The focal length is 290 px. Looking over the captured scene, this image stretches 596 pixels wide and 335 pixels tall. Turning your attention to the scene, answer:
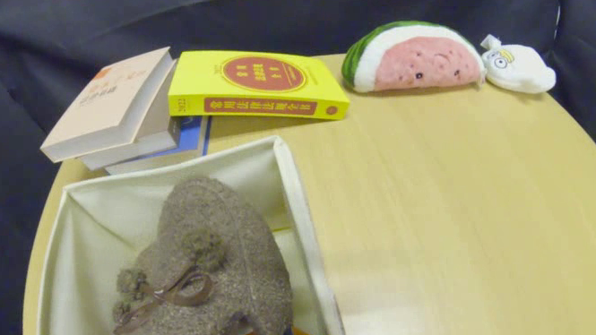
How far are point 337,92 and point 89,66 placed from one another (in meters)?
0.672

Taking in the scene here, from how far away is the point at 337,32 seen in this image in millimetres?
694

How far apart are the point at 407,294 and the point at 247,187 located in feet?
0.655

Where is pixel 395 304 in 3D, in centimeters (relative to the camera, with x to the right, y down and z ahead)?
(9.9, 15.2, 24.4)

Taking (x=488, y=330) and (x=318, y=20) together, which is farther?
(x=318, y=20)

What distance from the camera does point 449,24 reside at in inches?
26.97

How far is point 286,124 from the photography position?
18.51 inches

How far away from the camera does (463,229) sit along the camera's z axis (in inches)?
11.77

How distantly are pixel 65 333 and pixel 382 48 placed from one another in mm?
593

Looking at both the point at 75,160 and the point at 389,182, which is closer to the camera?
the point at 389,182

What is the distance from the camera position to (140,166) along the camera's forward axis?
40.3cm

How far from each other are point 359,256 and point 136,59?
579 mm

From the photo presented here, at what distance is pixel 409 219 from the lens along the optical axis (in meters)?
0.318

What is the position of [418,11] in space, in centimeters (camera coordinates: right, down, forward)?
(34.2, -52.7, 65.0)

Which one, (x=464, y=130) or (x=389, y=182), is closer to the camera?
(x=389, y=182)

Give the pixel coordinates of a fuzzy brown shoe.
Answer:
(210, 272)

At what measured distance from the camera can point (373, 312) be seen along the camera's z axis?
0.791 ft

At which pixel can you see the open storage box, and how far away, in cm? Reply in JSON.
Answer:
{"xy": [84, 307], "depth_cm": 16.2}

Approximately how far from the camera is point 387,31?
447 millimetres

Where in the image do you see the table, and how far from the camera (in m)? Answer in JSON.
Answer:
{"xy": [470, 236], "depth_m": 0.291}
